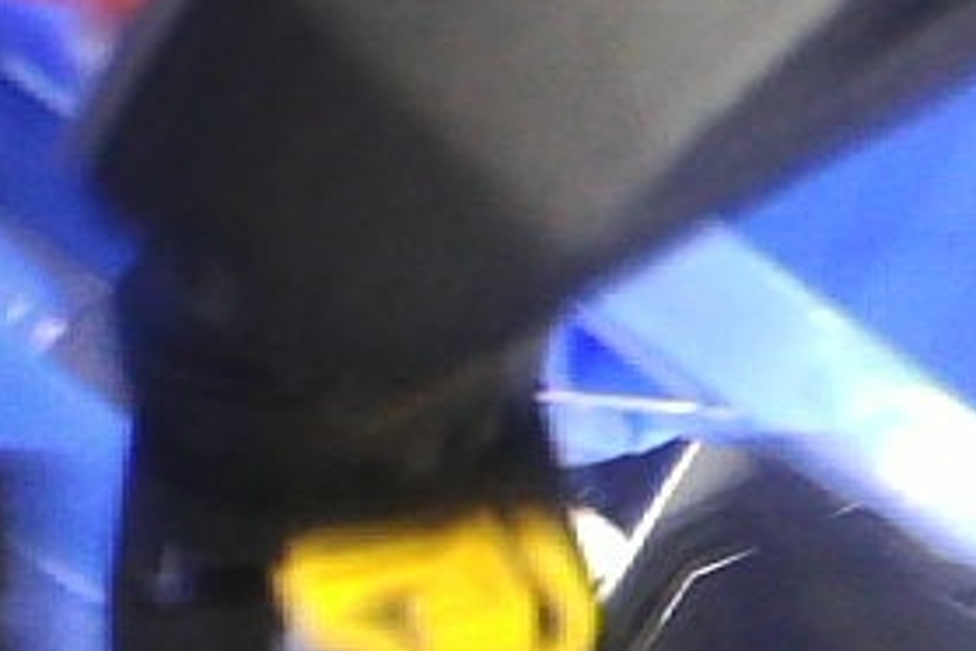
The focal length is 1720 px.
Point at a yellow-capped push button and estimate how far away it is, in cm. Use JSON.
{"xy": [467, 614], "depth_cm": 11.8}
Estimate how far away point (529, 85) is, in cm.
8.0
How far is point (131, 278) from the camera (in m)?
0.13
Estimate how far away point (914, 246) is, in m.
0.25
